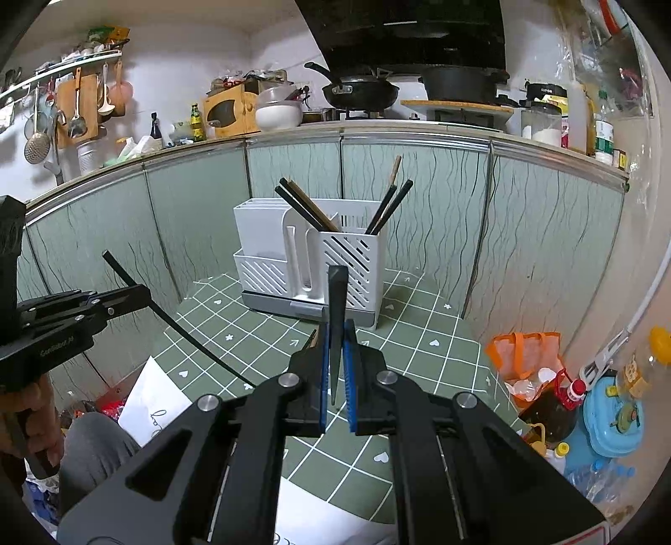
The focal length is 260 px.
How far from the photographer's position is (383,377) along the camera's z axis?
0.08 meters

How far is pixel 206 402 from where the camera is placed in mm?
65

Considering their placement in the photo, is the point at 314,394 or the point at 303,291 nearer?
the point at 314,394

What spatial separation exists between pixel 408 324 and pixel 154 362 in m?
0.43

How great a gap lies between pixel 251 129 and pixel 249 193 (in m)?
0.38

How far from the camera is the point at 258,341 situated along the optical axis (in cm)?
38.2

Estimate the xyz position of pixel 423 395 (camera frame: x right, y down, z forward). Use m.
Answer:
(0.028, 0.040, 0.070)

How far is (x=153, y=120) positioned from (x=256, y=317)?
1.29 m

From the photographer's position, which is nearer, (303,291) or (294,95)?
(303,291)

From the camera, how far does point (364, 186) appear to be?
0.77 m

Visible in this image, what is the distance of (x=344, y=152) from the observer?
74.8cm

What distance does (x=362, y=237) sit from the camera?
32.0cm

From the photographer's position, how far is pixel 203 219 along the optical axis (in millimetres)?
881

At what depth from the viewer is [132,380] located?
682 millimetres

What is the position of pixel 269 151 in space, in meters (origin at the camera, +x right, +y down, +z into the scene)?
(-0.244, -0.446, 0.894)

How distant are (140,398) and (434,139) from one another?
83.5 cm

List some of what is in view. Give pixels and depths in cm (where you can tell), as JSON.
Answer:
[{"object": "orange bag", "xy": [524, 356], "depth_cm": 52.1}, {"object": "blue container", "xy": [612, 419]}, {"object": "white utensil holder", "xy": [310, 260], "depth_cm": 36.5}]

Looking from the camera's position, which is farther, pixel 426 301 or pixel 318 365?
pixel 426 301
